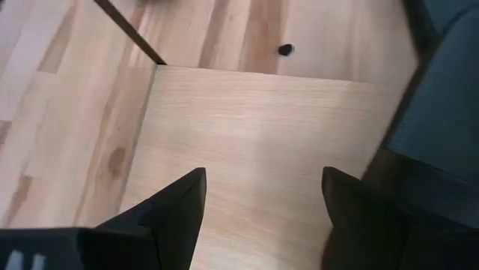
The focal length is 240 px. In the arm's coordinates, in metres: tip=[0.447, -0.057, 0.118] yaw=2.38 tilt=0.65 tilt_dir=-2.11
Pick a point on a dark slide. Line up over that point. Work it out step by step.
Dark slide: at (441, 142)
Going straight down, the gripper lands at: (275, 187)
Gap right in the image ~ 0.100 m
Gap up in the image ~ 0.024 m
Image right, in the arm's axes = (cos(yaw), sin(yaw)) = (cos(2.38), sin(2.38)) = (-0.724, 0.690)
Image up, in the arm's axes = (-sin(yaw), cos(yaw)) = (-0.690, -0.724)
Move = gap right * image right + gap up * image up = 0.100 * (-0.724, 0.690) + 0.024 * (-0.690, -0.724) = (-0.089, 0.052) m
Target = tip + move = (0.447, -0.057) + (-0.089, 0.052) = (0.358, -0.005) m
Distance to move = sqrt((-0.089)**2 + 0.052**2) = 0.103 m
Lined up before moving (within 0.02 m)? 0.103 >= 0.02, so no
